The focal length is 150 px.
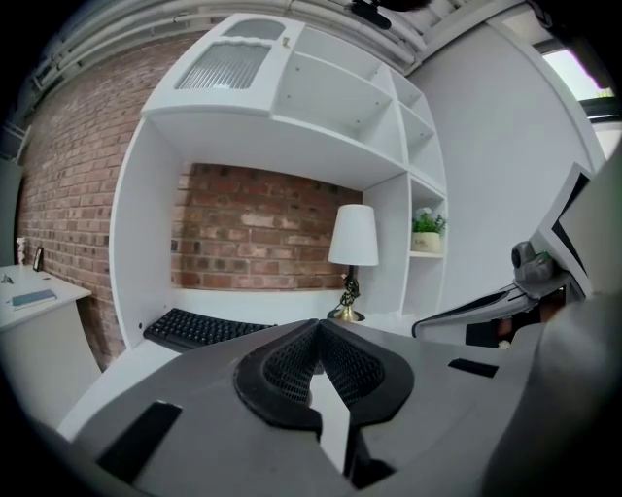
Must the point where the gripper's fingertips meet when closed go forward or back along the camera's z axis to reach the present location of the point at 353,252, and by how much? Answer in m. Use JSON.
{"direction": "forward", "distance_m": 0.275}

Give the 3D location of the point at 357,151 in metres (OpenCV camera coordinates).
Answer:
(0.107, -0.248, 0.332)

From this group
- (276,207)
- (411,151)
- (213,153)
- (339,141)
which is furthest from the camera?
(411,151)

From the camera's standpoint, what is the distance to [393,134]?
15.67 inches

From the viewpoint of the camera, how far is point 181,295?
1.207ft

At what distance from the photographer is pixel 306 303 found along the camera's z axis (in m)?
0.520

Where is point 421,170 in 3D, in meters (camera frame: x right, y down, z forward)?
(0.504, -0.371, 0.565)

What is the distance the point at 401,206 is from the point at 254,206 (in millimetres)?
507

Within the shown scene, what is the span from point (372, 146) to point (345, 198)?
9.95 inches

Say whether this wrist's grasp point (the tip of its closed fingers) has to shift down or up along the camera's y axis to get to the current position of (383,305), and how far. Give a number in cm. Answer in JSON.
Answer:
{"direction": "down", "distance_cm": 13.8}

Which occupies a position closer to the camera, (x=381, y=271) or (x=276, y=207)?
(x=381, y=271)

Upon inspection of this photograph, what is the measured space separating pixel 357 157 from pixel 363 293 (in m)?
0.473

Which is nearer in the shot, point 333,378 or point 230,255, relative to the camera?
point 333,378

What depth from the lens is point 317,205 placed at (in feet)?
1.976

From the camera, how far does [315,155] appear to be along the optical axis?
1.213 ft

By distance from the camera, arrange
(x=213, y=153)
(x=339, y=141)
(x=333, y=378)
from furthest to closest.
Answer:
(x=213, y=153), (x=339, y=141), (x=333, y=378)

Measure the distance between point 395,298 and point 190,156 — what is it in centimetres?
78.1

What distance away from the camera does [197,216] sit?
0.444 metres

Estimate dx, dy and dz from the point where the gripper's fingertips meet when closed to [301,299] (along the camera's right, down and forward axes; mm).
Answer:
(-58, 135, 406)

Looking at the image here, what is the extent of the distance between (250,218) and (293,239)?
7.25 inches

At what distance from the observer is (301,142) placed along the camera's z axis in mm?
313

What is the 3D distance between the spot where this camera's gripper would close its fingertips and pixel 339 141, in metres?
0.362

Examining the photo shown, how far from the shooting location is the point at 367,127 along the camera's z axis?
51.7 cm

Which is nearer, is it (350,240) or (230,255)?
(350,240)

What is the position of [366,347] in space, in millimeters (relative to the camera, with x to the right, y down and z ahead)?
(25, 49, 61)

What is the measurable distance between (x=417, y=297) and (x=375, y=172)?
1.826 feet

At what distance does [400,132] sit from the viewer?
0.372m
